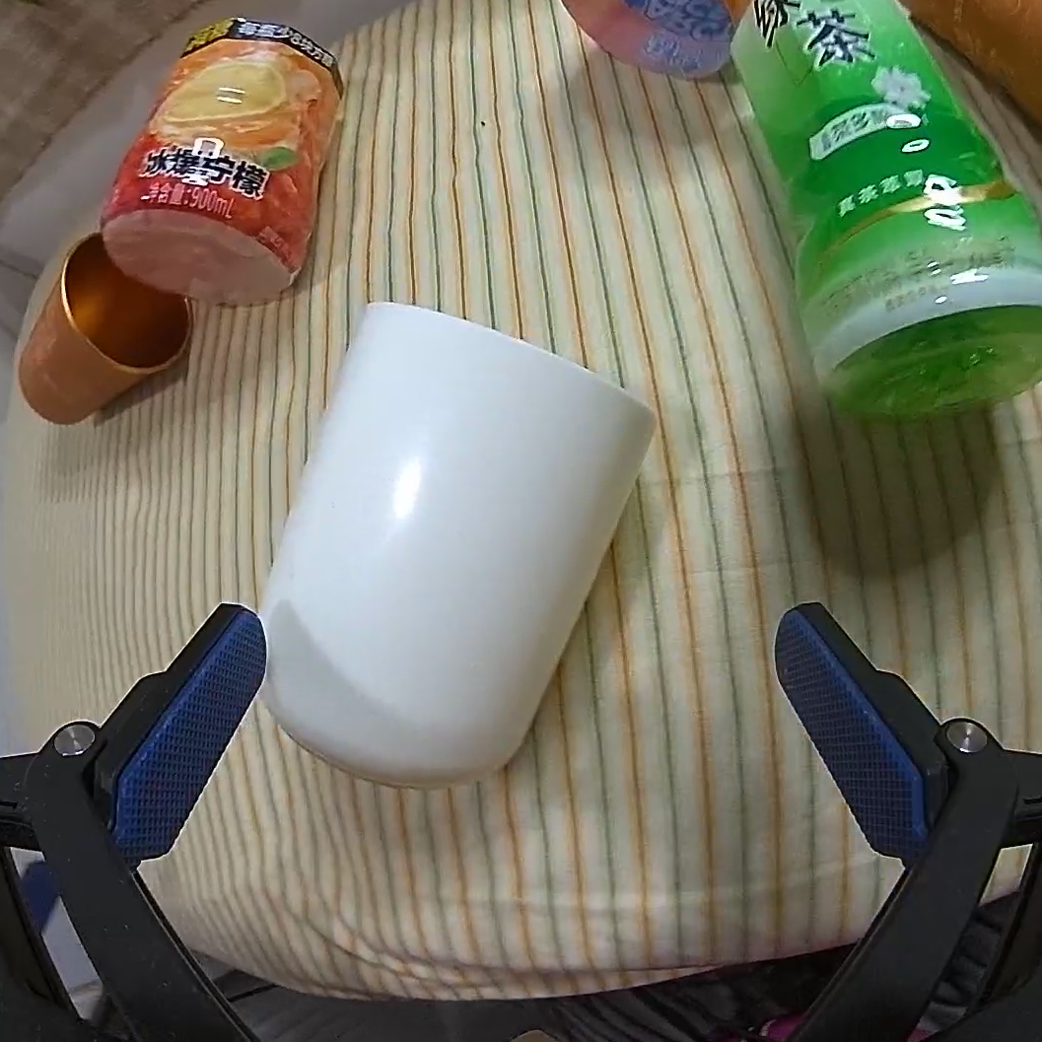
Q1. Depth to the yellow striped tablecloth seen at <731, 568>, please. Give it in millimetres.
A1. 148 mm

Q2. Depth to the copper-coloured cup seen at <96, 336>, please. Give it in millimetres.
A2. 209 mm

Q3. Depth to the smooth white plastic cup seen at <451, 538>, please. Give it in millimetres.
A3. 107 mm

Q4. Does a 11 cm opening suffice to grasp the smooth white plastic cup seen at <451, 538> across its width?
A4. Yes

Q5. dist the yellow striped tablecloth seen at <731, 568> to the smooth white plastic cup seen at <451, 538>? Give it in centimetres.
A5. 8.0 cm

